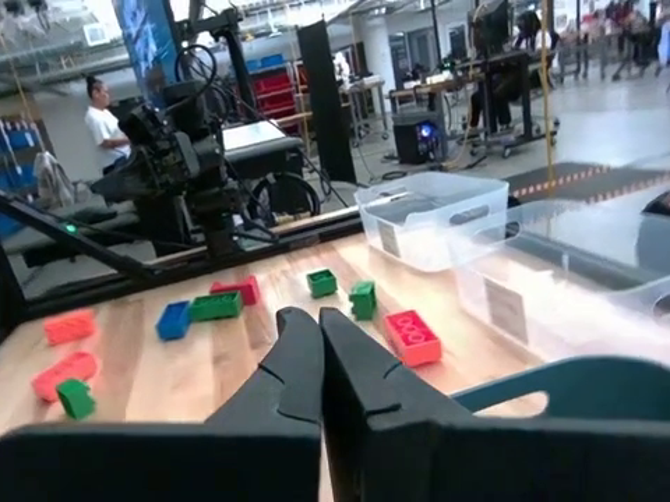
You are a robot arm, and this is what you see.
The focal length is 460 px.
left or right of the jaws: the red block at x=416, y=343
right
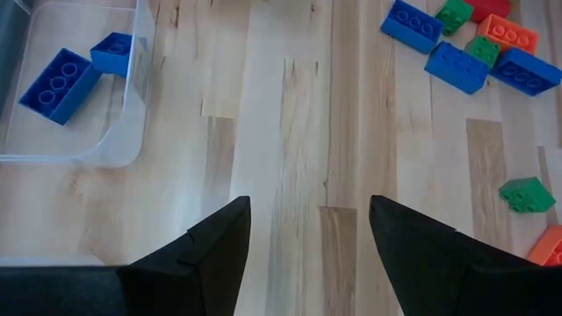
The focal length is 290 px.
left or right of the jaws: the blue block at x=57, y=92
left
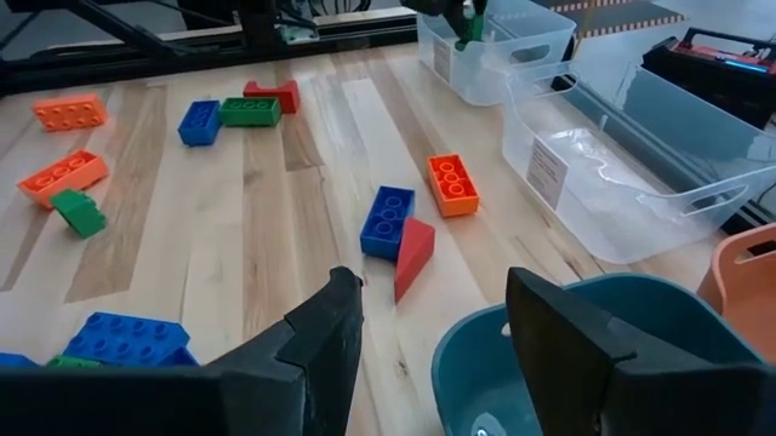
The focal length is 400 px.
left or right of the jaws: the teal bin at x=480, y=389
right
